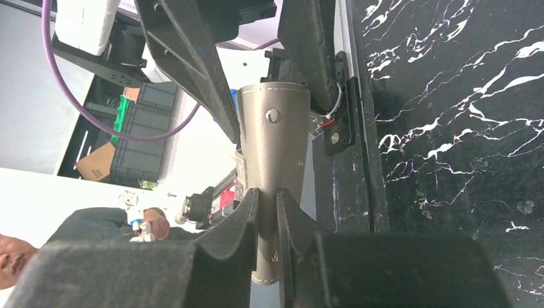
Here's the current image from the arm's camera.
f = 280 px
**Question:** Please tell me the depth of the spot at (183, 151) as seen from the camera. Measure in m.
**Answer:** 2.18 m

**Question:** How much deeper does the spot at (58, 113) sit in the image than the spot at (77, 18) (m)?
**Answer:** 1.92 m

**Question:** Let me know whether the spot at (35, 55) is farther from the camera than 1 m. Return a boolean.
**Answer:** True

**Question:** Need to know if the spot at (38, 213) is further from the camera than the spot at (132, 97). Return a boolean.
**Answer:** False

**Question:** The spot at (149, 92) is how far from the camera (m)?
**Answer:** 2.33 m

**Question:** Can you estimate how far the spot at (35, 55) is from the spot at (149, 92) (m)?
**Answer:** 0.97 m

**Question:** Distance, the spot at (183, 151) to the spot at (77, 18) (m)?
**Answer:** 1.92 m

